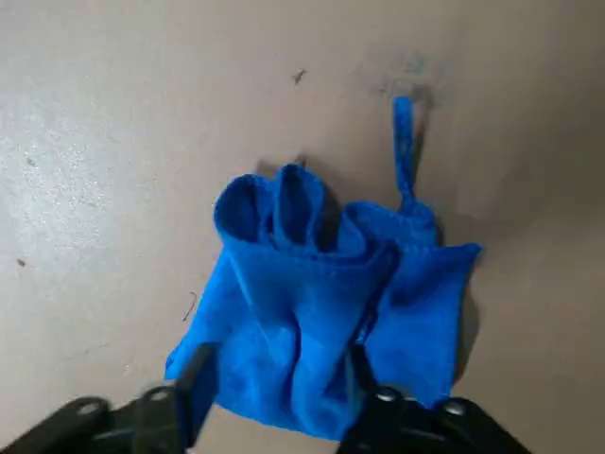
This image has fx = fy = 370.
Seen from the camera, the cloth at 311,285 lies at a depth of 14.1 centimeters.
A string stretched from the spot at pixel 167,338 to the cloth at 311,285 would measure 10.1 centimeters.
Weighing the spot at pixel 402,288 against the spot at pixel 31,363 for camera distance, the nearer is the spot at pixel 402,288.
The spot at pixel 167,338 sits 19.6 centimeters from the camera.
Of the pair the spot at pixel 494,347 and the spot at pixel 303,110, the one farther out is the spot at pixel 494,347.
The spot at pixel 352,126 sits 14.8 centimeters from the camera.
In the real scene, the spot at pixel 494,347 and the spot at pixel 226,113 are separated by 18.2 centimeters, point to point.
